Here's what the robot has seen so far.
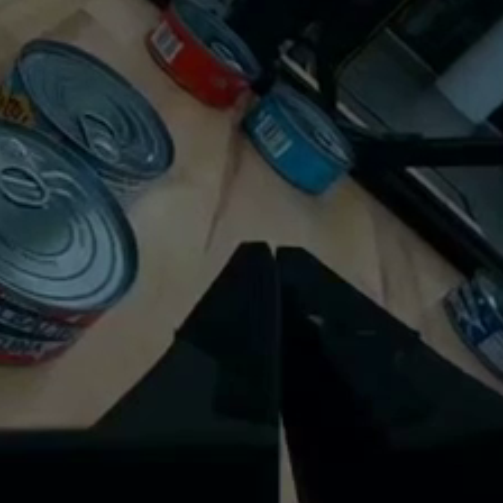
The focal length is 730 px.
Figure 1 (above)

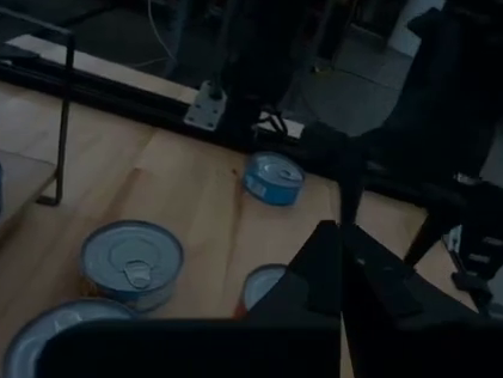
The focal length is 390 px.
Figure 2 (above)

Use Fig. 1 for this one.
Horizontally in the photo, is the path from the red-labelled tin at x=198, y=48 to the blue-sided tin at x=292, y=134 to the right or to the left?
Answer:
Right.
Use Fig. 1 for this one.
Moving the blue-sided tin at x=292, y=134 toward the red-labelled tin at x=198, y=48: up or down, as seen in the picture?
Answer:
Up.
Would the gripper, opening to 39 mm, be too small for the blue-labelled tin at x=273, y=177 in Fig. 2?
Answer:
Yes.
